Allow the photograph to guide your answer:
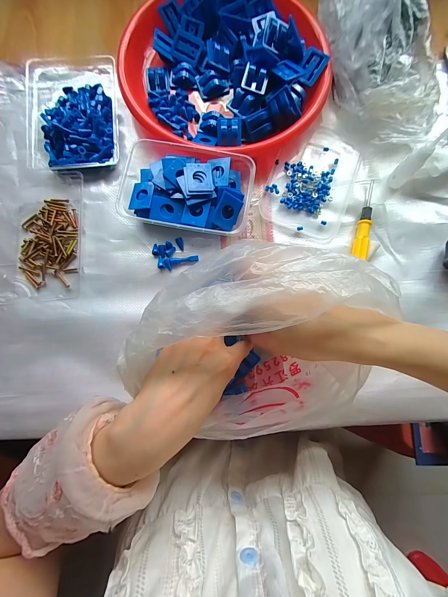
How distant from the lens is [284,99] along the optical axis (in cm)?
33.9

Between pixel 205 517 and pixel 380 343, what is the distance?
0.251 m

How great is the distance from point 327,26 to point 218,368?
0.508 m

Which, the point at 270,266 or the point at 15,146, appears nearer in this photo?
the point at 270,266

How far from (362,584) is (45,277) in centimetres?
44.7

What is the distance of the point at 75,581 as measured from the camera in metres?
0.252

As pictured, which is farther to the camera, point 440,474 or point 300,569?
point 440,474

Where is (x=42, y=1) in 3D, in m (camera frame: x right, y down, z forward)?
(-0.302, -0.497, 0.416)

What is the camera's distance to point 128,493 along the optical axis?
20.7 centimetres

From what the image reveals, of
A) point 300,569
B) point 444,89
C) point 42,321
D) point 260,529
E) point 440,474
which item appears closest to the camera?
point 300,569

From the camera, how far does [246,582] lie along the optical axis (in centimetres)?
20.0

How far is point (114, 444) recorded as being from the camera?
0.641 ft

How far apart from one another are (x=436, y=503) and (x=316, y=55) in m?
1.458

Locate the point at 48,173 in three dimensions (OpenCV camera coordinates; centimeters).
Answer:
(-25.4, -18.1, 36.0)

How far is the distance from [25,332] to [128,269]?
0.152m

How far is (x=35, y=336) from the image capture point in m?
0.319

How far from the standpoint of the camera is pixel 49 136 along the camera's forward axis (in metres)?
0.348

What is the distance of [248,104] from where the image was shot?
35.1 centimetres

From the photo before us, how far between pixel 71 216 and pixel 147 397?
0.286 m

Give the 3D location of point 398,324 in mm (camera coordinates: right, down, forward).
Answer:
(140, 21, 200)

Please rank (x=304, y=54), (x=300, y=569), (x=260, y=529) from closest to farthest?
1. (x=300, y=569)
2. (x=260, y=529)
3. (x=304, y=54)

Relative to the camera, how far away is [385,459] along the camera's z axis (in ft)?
3.613

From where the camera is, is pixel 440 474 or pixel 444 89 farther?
pixel 440 474
